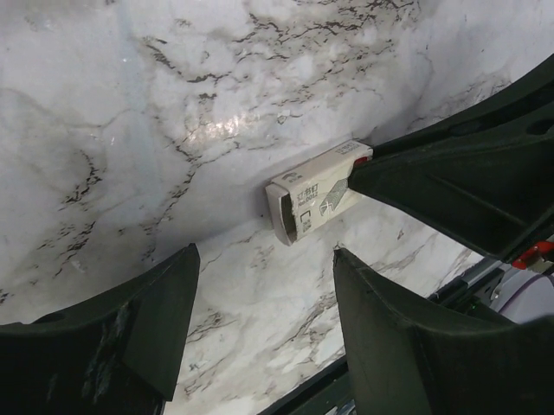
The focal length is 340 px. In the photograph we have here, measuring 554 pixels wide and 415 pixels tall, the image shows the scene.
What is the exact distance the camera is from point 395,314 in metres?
0.075

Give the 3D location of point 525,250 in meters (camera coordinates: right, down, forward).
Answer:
(0.112, 0.018, 0.152)

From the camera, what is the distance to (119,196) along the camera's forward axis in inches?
4.85

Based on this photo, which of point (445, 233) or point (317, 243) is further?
point (317, 243)

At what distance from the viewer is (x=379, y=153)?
0.573 ft

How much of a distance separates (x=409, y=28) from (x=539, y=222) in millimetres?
113

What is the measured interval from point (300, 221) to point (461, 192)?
7.6cm

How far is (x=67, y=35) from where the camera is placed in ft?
0.313

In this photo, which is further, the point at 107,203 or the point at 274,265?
the point at 274,265

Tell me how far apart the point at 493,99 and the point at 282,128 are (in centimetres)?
9.8

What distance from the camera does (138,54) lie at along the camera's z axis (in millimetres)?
108

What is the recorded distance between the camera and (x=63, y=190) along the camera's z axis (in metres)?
0.111

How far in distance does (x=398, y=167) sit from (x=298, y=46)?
0.071 metres

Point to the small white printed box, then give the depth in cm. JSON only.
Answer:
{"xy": [316, 201], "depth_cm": 16.7}

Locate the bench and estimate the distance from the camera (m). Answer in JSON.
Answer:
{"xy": [173, 130], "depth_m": 0.125}

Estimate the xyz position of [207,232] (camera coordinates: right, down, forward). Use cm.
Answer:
(-3.2, 0.9, 15.3)

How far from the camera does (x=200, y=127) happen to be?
0.428ft

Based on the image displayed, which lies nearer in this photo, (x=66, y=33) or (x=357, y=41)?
(x=66, y=33)

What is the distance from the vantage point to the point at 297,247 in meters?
0.195
